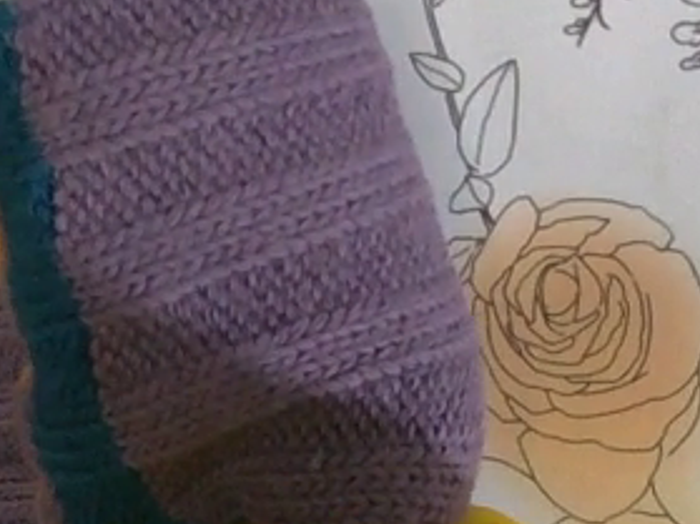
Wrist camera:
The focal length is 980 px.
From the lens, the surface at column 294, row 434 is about 8.0cm away.
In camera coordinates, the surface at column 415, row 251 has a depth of 8.3cm.
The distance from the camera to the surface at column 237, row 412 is 8.1cm.
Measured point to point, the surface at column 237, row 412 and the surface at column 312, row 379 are 0.7cm apart.
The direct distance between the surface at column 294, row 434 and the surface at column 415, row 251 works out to 1.8cm.
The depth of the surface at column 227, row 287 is 8.0cm.
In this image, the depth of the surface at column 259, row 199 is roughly 8.0cm.
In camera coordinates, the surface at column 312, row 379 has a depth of 7.9cm.
